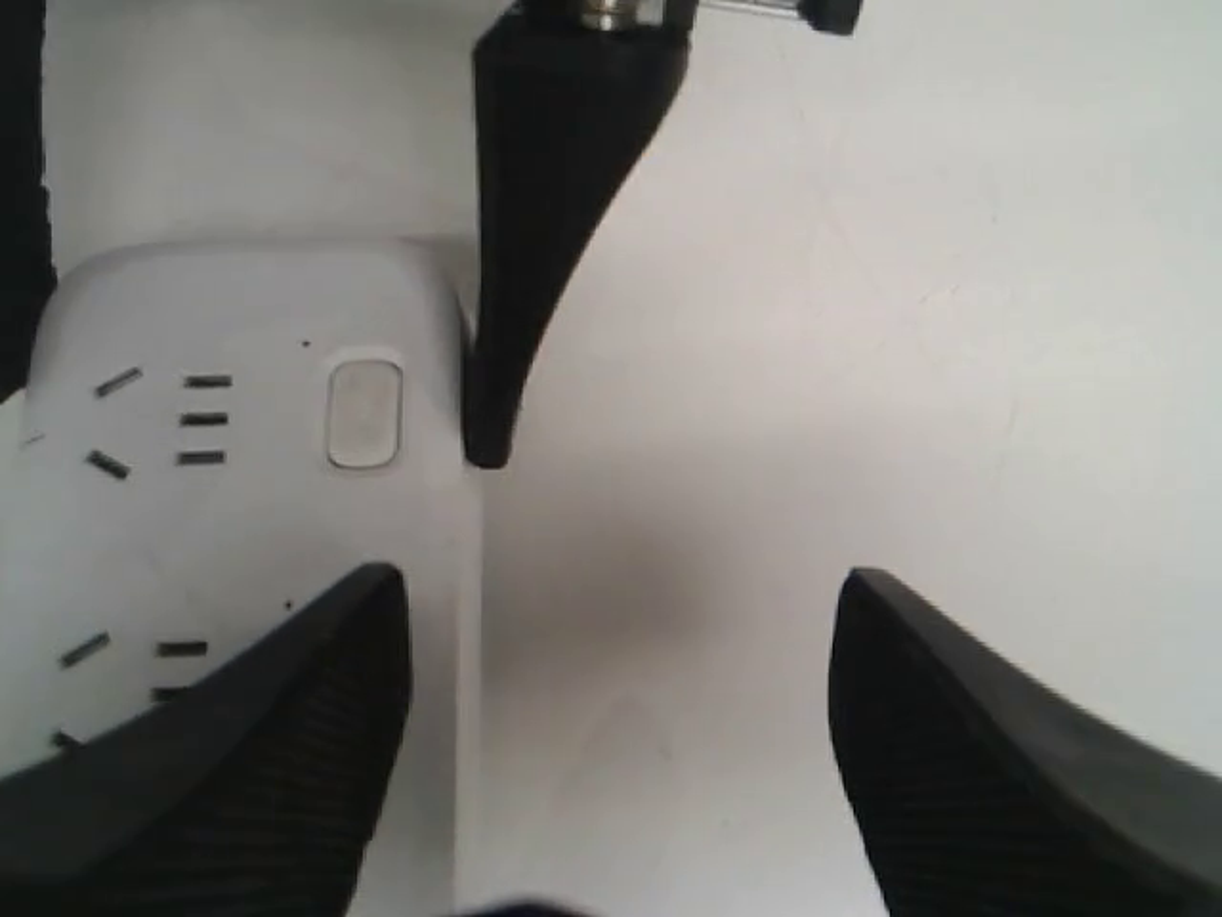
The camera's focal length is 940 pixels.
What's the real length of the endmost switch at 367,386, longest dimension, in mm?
18 mm
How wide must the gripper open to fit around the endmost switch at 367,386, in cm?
1.2 cm
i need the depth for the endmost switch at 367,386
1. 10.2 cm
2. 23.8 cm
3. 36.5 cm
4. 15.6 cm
4.
